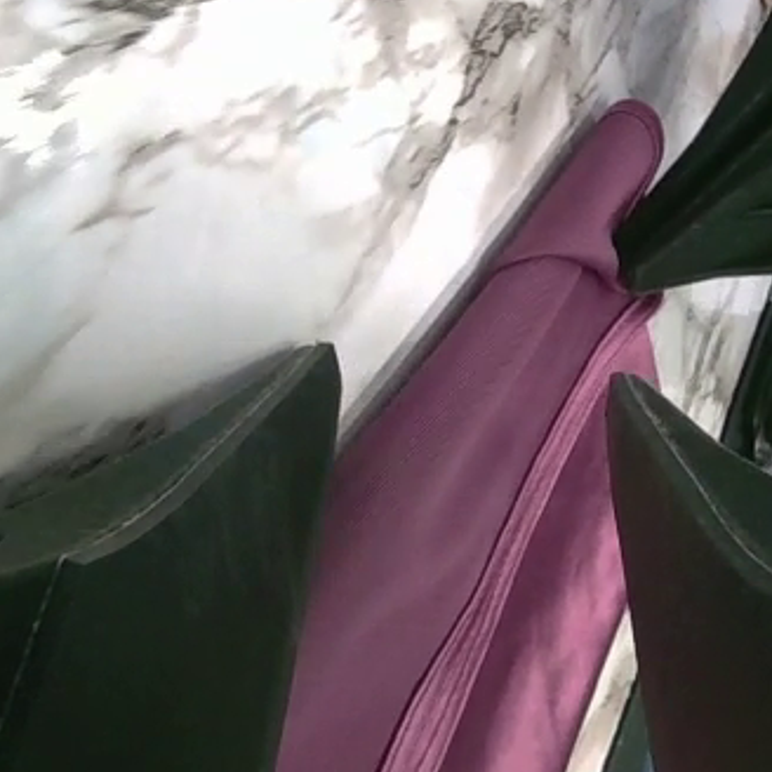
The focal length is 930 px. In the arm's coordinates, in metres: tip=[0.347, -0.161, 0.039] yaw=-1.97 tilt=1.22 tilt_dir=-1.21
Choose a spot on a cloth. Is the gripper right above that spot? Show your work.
Cloth: at (507, 478)
Spot straight below the gripper: (341, 376)
Error right in the picture ≈ 0.056 m
Error up in the picture ≈ -0.038 m
Picture right, in the arm's axes = (cos(yaw), sin(yaw)) = (cos(-1.97), sin(-1.97)) = (-0.389, -0.921)
Picture up, in the arm's axes = (-sin(yaw), cos(yaw)) = (0.921, -0.389)
Move = error right × picture right + error up × picture up = 0.056 × (-0.389, -0.921) + (-0.038) × (0.921, -0.389) = (-0.057, -0.037) m
New position = tip + move = (0.347, -0.161) + (-0.057, -0.037) = (0.290, -0.198) m
Distance to move = √((-0.057)² + (-0.037)²) = 0.068 m
Lined up (within 0.02 m)? 0.068 ≥ 0.02, so no
